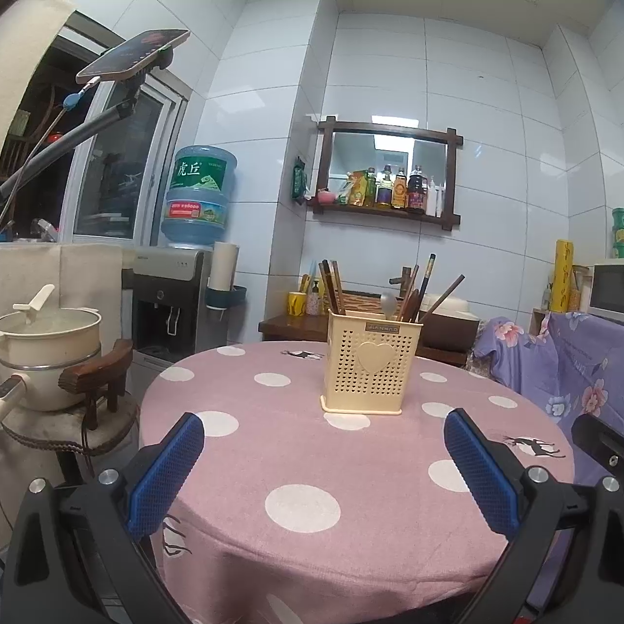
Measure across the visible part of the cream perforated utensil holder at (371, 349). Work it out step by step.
True size ≈ 13.1 cm
Edge pixels: (327, 360), (410, 368)
Apparent size = √((410 - 327)² + (368 - 360)²) = 83 px
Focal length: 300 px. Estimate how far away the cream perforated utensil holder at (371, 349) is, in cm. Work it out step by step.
Depth = focal length · true size / apparent size = 300 · 13.1 / 83 = 47.3 cm
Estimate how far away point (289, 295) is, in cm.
139.7
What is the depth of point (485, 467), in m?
0.076
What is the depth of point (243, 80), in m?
1.049
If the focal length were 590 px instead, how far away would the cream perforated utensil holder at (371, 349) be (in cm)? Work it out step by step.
Depth = focal length · true size / apparent size = 590 · 13.1 / 83 = 93.1 cm
